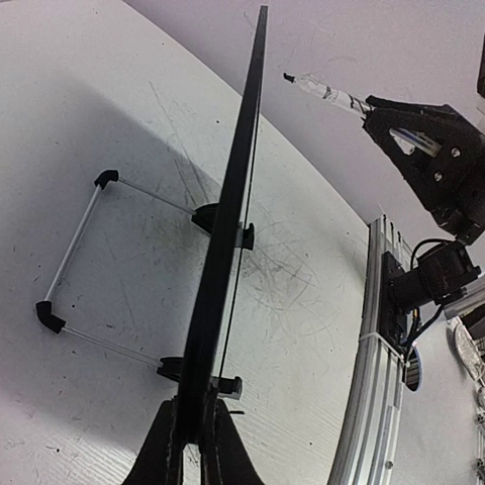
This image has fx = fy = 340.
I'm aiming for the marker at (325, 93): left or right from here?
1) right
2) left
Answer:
1) right
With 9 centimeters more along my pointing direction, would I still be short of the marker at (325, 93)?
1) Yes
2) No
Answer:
1) Yes
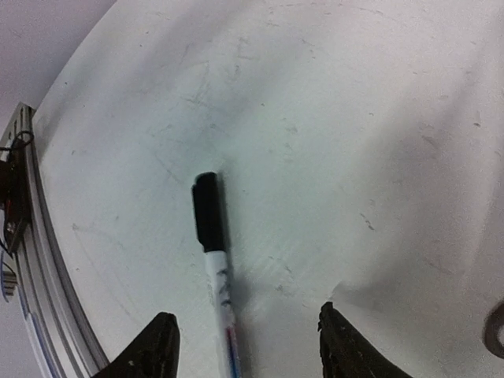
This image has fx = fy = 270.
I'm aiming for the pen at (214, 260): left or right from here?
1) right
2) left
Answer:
2) left
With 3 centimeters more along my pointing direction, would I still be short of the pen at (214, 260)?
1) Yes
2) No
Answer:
1) Yes
